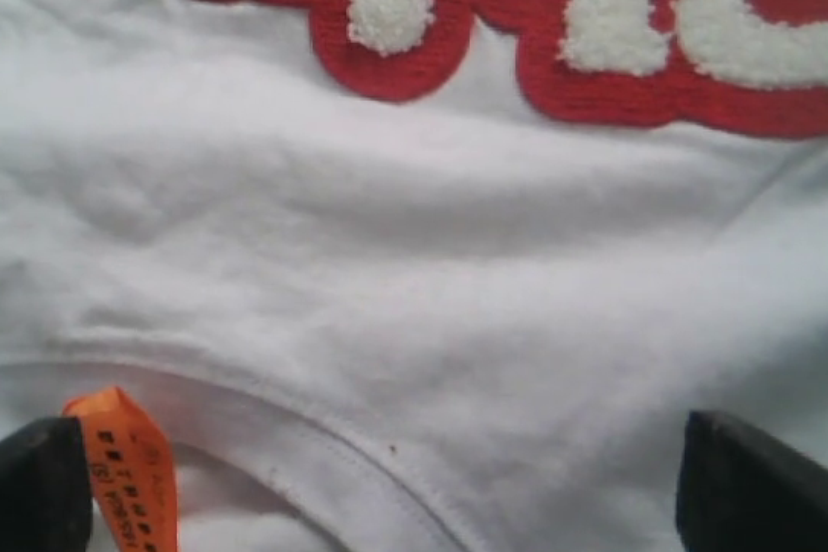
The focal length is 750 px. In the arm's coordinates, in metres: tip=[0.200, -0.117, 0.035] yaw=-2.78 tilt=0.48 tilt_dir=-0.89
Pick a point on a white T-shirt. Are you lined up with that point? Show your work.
White T-shirt: at (421, 331)
Spot straight below the gripper: (413, 437)
Gap right in the picture ≈ 0.001 m
Gap up in the picture ≈ 0.022 m
Picture right, in the arm's axes = (cos(yaw), sin(yaw)) = (cos(-2.78), sin(-2.78)) = (-0.935, -0.354)
Picture up, in the arm's axes = (-sin(yaw), cos(yaw)) = (0.354, -0.935)
Move = gap right × picture right + gap up × picture up = 0.001 × (-0.935, -0.354) + 0.022 × (0.354, -0.935) = (0.007, -0.021) m
Goal = tip + move = (0.200, -0.117) + (0.007, -0.021) = (0.207, -0.138) m
Distance to move = √(0.007² + (-0.021)²) = 0.022 m
Lined up (within 0.02 m)? 0.022 ≥ 0.02, so no
